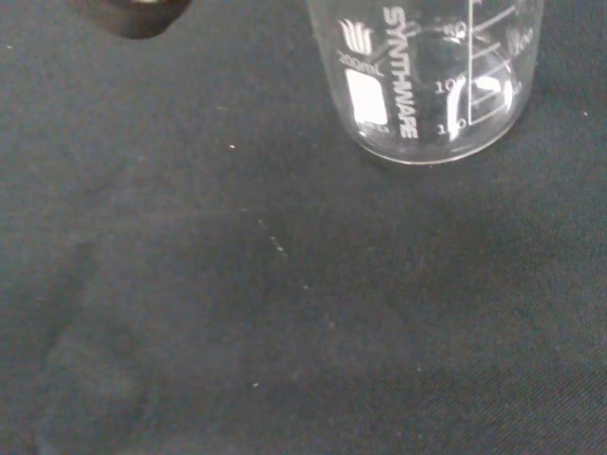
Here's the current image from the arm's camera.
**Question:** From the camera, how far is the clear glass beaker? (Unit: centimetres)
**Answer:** 15.2 cm

